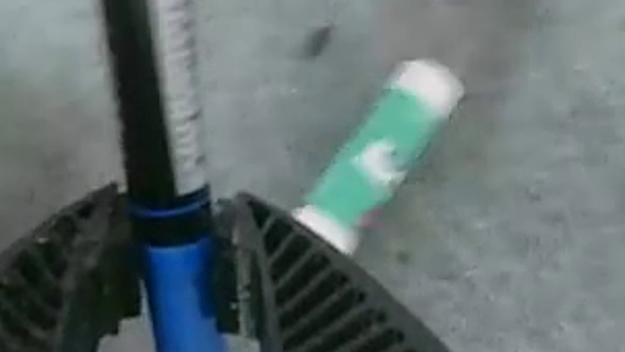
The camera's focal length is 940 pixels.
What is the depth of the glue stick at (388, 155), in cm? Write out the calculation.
True size ~ 2.0 cm
Opposite edges: (356, 132), (408, 169)
Apparent size = sqrt((408 - 356)**2 + (169 - 132)**2) = 64 px
Distance = focal length * true size / apparent size = 940 * 2.0 / 64 = 29.4 cm
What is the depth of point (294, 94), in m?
0.303
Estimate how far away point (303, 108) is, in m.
0.302
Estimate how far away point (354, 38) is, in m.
0.311
